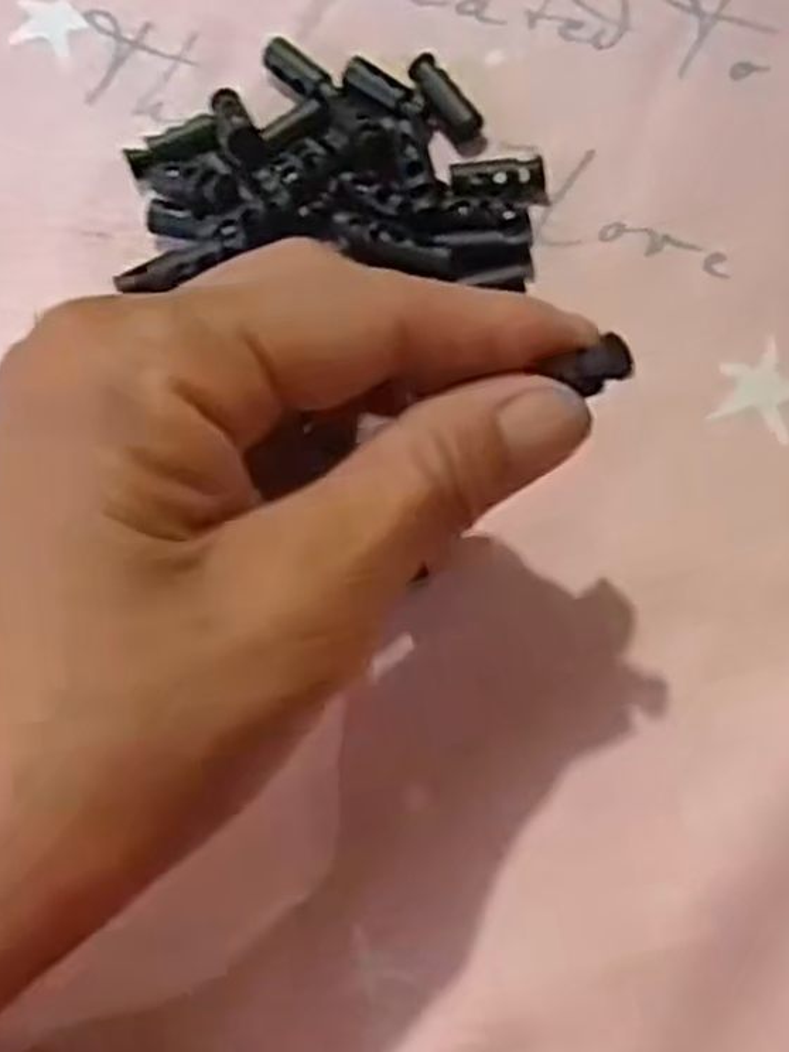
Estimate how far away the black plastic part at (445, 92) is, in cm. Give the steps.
Opposite edges: (412, 60), (476, 138)
Physical size: about 2.6 cm
Apparent size = sqrt((476 - 412)^2 + (138 - 60)^2) = 101 px
Focal length: about 1080 px
Distance = focal length * physical size / apparent size = 1080 * 2.6 / 101 = 27.8 cm
